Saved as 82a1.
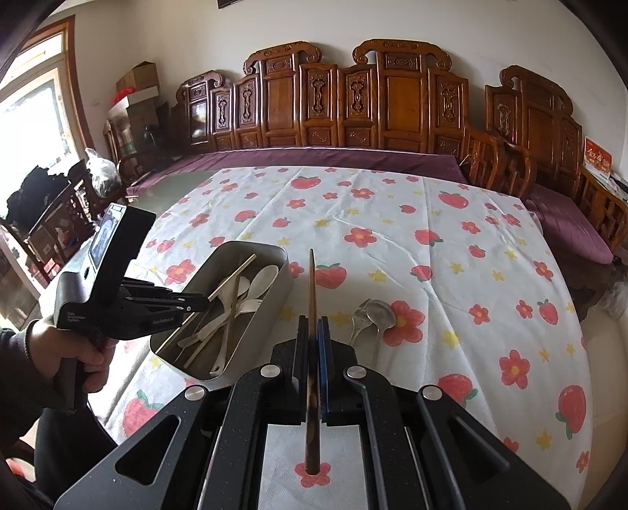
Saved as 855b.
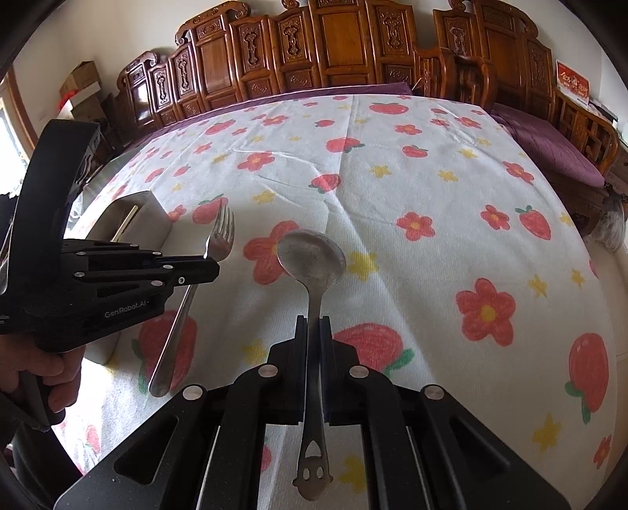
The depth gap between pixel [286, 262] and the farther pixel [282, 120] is 27.5 centimeters.
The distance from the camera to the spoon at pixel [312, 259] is 14.1 centimeters.
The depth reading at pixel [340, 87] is 88.2 centimeters.
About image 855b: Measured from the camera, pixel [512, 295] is 14.4 centimeters away.
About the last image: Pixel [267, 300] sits 18.3 centimeters from the camera.
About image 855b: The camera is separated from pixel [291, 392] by 7.3 centimeters.
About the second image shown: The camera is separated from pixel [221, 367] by 15.5 centimeters.
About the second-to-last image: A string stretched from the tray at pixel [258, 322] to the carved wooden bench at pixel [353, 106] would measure 124.4 centimeters.
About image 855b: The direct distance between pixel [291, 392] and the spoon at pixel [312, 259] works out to 8.2 centimeters.
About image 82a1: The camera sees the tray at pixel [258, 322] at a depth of 26.7 centimeters.
